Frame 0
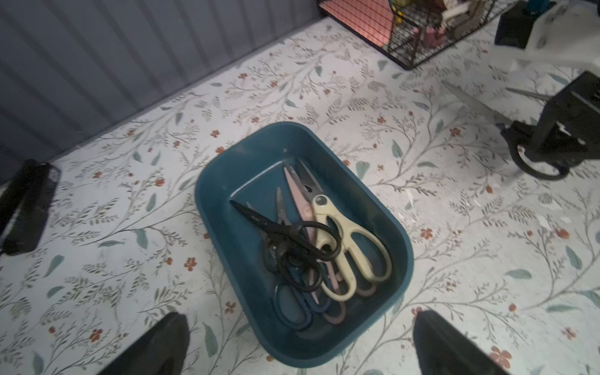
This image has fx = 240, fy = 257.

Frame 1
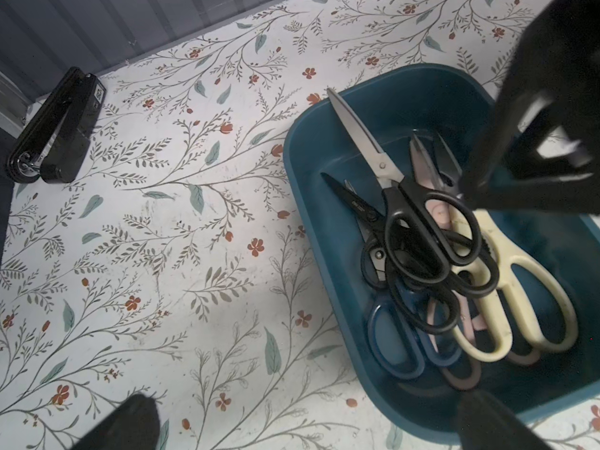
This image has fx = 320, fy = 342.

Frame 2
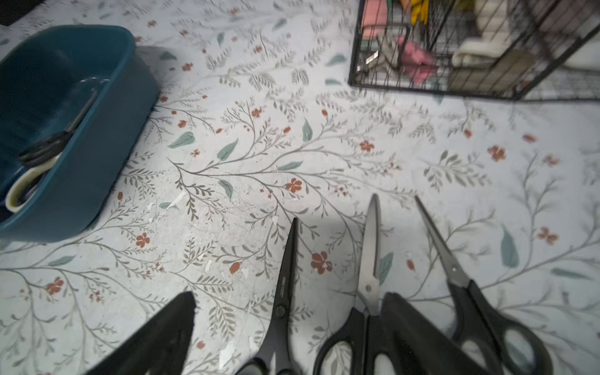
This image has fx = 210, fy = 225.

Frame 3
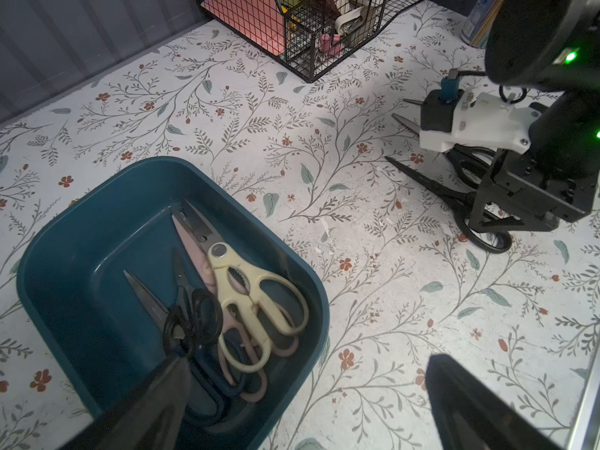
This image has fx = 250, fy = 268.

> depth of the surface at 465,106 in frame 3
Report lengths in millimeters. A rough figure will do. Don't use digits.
two hundred eighteen millimetres
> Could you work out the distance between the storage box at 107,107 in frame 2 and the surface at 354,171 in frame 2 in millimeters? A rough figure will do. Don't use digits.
two hundred sixty-five millimetres
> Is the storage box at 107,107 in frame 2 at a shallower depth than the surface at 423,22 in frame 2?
yes
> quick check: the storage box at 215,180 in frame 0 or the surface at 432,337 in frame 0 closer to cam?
the surface at 432,337 in frame 0
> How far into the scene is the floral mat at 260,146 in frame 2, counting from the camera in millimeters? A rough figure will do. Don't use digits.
two hundred forty-eight millimetres
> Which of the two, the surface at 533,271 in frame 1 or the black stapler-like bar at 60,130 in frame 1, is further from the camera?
the black stapler-like bar at 60,130 in frame 1
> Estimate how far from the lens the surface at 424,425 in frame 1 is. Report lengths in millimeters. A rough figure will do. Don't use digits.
one hundred seventy-two millimetres
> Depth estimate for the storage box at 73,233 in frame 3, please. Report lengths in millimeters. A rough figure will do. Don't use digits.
two hundred thirty-eight millimetres
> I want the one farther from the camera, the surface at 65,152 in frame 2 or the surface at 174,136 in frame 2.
the surface at 174,136 in frame 2
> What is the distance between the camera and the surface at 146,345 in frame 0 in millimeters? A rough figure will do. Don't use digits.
seventy-five millimetres
